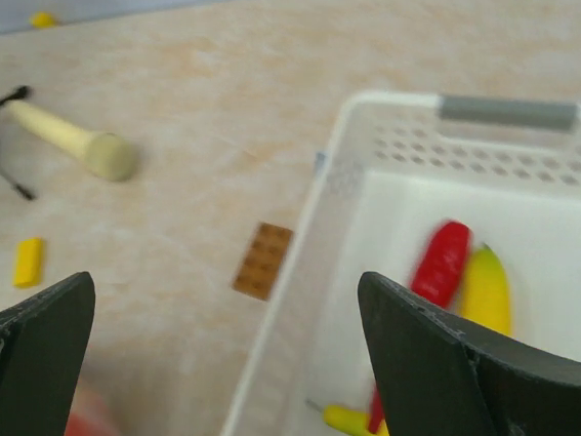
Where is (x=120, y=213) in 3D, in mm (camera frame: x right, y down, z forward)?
(-175, -4, 440)

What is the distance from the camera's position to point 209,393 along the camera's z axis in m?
0.34

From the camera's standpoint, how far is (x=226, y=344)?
1.157 ft

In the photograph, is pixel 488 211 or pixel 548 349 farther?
pixel 488 211

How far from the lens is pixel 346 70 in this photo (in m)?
0.47

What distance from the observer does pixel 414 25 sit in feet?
1.57

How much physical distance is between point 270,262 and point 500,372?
0.30 meters

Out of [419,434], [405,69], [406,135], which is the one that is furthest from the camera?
[405,69]

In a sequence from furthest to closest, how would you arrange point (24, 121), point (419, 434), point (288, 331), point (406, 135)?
1. point (24, 121)
2. point (406, 135)
3. point (288, 331)
4. point (419, 434)

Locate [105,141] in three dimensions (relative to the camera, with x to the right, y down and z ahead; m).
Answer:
(-0.188, -0.078, 0.431)

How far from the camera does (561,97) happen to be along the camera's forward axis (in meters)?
0.40

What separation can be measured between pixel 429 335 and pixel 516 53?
1.370ft

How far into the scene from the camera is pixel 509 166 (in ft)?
1.13

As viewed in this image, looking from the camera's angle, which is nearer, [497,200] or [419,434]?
[419,434]

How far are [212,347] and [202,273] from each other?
0.07 metres

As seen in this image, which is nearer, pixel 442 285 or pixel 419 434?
pixel 419 434

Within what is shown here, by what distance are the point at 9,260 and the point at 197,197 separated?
0.22m

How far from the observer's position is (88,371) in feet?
1.19

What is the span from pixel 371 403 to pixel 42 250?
35.2 cm

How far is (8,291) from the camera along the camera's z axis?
42.1cm

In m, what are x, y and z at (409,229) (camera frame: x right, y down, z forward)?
(0.093, 0.009, 0.367)

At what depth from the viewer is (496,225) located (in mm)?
354

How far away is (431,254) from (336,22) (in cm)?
31.0
